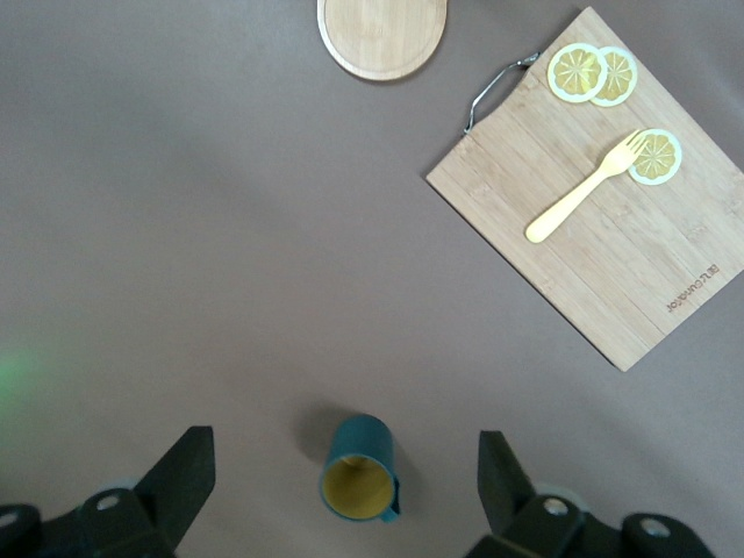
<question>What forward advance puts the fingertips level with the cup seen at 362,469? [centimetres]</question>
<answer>38.0</answer>
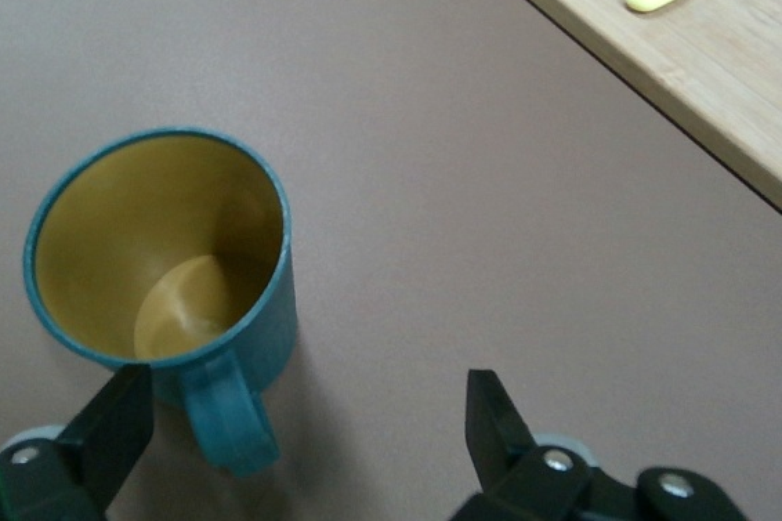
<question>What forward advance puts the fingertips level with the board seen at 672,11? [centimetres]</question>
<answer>20.1</answer>
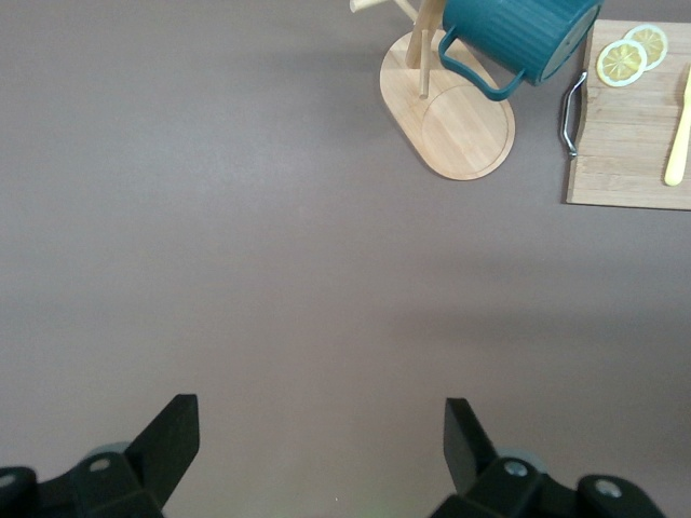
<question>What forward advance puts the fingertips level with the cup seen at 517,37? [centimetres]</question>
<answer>17.1</answer>
